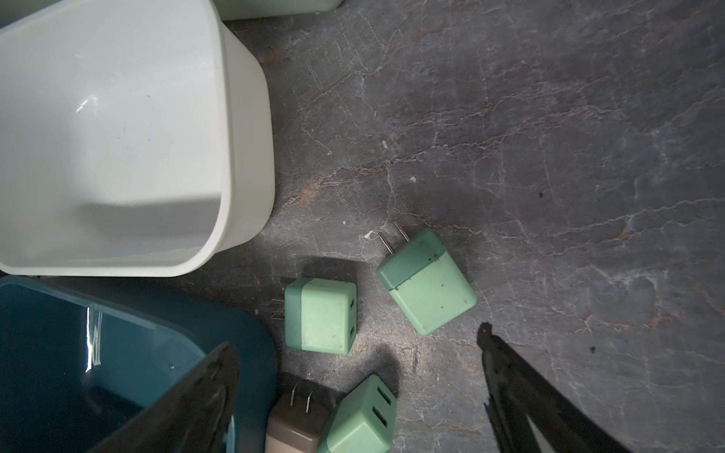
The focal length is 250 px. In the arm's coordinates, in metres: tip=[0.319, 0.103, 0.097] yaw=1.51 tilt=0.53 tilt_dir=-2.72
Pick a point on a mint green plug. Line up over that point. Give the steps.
Mint green plug: at (421, 276)
Where the gripper would land: (391, 298)
Gap right in the image ≈ 0.021 m
Gap up in the image ≈ 0.021 m
Image right, in the arm's axes = (cos(yaw), sin(yaw)) = (cos(1.51), sin(1.51)) = (0.061, 0.998)
Image up, in the arm's axes = (-sin(yaw), cos(yaw)) = (-0.998, 0.061)
Move = gap right * image right + gap up * image up = 0.021 * (0.061, 0.998) + 0.021 * (-0.998, 0.061) = (-0.020, 0.022) m
Target = tip + move = (0.319, 0.103) + (-0.020, 0.022) = (0.299, 0.125) m
Distance to move = sqrt((-0.020)^2 + 0.022^2) = 0.030 m
Lined up before the move (within 0.02 m)? 0.030 >= 0.02, so no
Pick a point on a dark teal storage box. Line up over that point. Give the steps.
Dark teal storage box: at (102, 340)
Where the gripper would land: (391, 298)
Gap right in the image ≈ -0.300 m
Gap up in the image ≈ -0.066 m
Image right, in the arm's axes = (cos(yaw), sin(yaw)) = (cos(1.51), sin(1.51)) = (0.061, 0.998)
Image up, in the arm's axes = (-sin(yaw), cos(yaw)) = (-0.998, 0.061)
Move = gap right * image right + gap up * image up = -0.300 * (0.061, 0.998) + (-0.066) * (-0.998, 0.061) = (0.048, -0.303) m
Target = tip + move = (0.319, 0.103) + (0.048, -0.303) = (0.367, -0.200) m
Distance to move = sqrt(0.048^2 + (-0.303)^2) = 0.307 m
Lined up before the move (within 0.02 m)? 0.307 >= 0.02, so no
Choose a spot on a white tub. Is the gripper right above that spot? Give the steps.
White tub: at (137, 162)
Where the gripper would land: (391, 298)
Gap right in the image ≈ -0.237 m
Gap up in the image ≈ 0.100 m
Image right, in the arm's axes = (cos(yaw), sin(yaw)) = (cos(1.51), sin(1.51)) = (0.061, 0.998)
Image up, in the arm's axes = (-sin(yaw), cos(yaw)) = (-0.998, 0.061)
Move = gap right * image right + gap up * image up = -0.237 * (0.061, 0.998) + 0.100 * (-0.998, 0.061) = (-0.114, -0.230) m
Target = tip + move = (0.319, 0.103) + (-0.114, -0.230) = (0.205, -0.127) m
Distance to move = sqrt((-0.114)^2 + (-0.230)^2) = 0.257 m
Lined up (within 0.02 m)? 0.257 >= 0.02, so no
